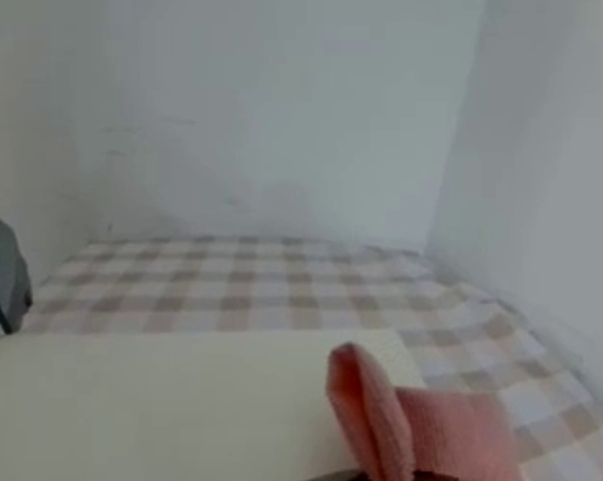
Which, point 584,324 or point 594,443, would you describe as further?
point 584,324

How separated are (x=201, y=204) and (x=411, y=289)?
0.42 m

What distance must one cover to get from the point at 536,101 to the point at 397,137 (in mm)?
265

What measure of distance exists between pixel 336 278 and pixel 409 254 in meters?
0.20

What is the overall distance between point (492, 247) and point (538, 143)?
182 millimetres

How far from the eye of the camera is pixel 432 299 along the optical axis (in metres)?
0.37

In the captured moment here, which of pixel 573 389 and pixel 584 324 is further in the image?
pixel 584 324

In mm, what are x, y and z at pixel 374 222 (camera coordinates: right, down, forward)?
(152, -42, 617)

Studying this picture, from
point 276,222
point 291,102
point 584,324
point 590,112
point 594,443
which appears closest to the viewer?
point 594,443

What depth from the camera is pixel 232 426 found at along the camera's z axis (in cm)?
12.4

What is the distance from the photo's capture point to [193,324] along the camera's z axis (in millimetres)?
298

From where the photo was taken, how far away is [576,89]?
27.6 cm

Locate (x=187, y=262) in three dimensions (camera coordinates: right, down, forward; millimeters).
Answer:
(-168, 28, 442)

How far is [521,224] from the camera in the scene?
1.191 feet

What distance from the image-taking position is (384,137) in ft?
1.86

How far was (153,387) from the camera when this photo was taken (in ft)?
0.48

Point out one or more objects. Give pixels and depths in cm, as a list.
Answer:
- cloth (392,420): 8.3 cm

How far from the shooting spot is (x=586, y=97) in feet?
0.86
